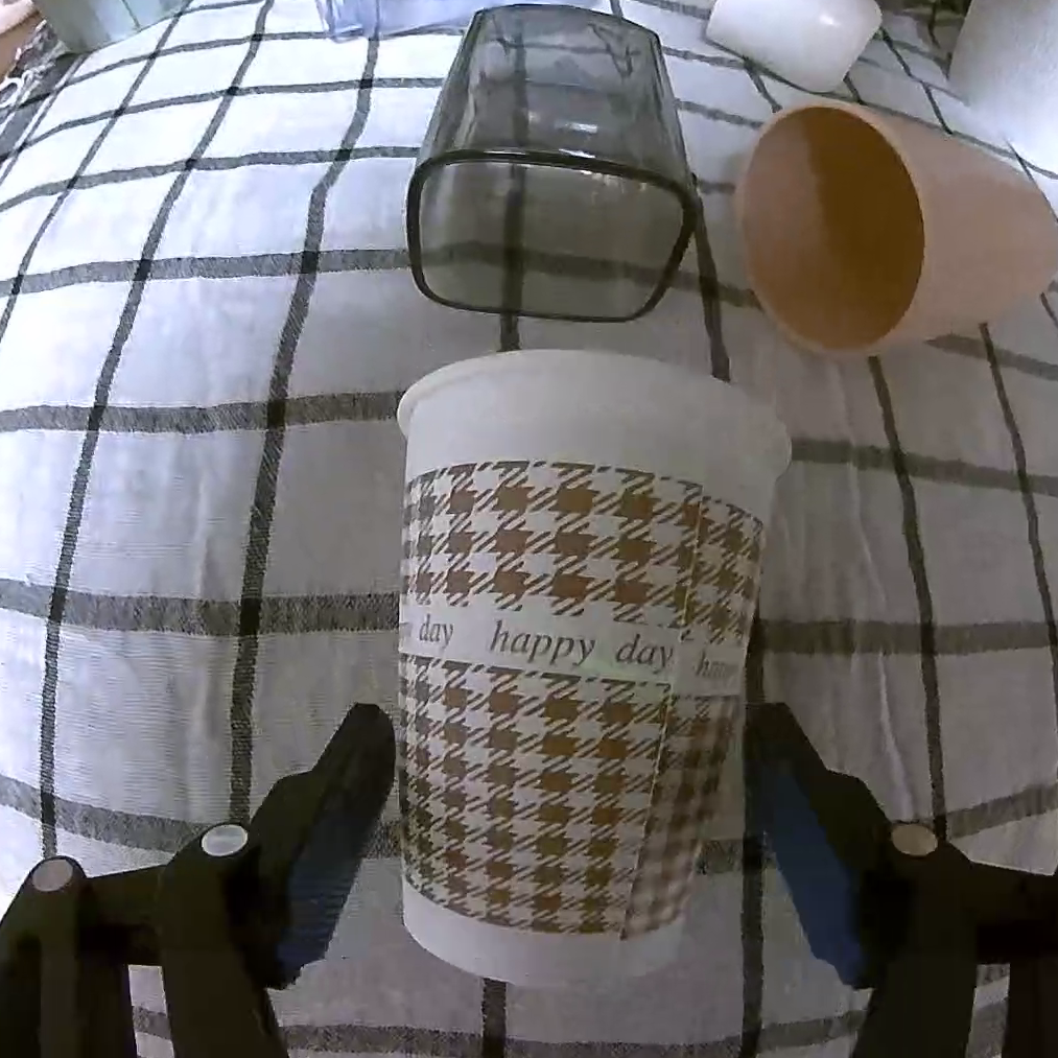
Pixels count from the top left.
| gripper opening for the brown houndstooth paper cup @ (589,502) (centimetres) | 5.3 |
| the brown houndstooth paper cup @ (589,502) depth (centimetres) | 8.5 |
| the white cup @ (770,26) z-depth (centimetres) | 20.2 |
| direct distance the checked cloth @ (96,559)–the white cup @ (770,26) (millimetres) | 320 |
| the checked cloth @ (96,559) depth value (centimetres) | 13.4 |
